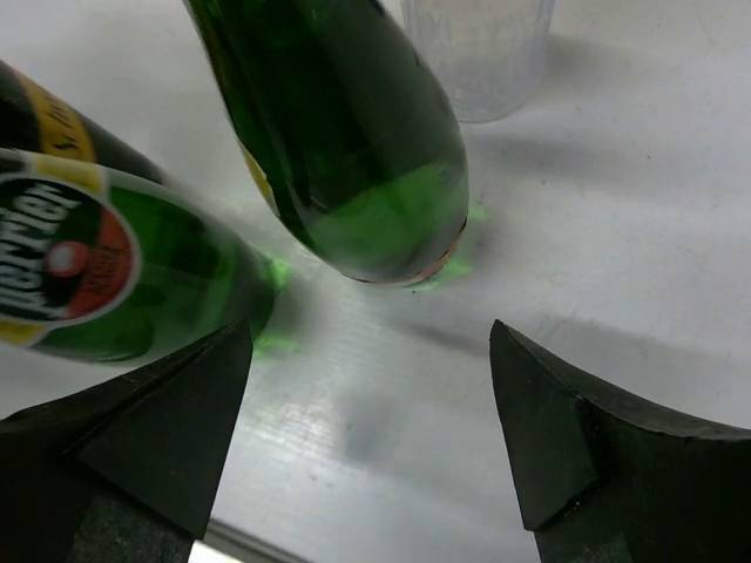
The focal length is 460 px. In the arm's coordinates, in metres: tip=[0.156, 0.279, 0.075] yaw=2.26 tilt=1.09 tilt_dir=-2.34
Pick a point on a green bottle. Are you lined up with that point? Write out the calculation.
Green bottle: pixel (353, 129)
Spot straight below the gripper: (406, 347)
Gap right in the picture ≈ 0.012 m, after correcting for the viewing angle (in raw pixels, the point is left of the landing spot)
Gap up in the picture ≈ 0.040 m
Picture right, in the arm's axes = (cos(yaw), sin(yaw)) = (cos(2.26), sin(2.26)) = (-0.636, 0.772)
Picture up, in the arm's axes = (-sin(yaw), cos(yaw)) = (-0.772, -0.636)
Move = gap right × picture right + gap up × picture up = 0.012 × (-0.636, 0.772) + 0.040 × (-0.772, -0.636) = (-0.039, -0.016) m
Goal = tip + move = (0.156, 0.279) + (-0.039, -0.016) = (0.117, 0.263) m
Distance to move = √((-0.039)² + (-0.016)²) = 0.042 m
Lined up (within 0.02 m)? 0.042 ≥ 0.02, so no
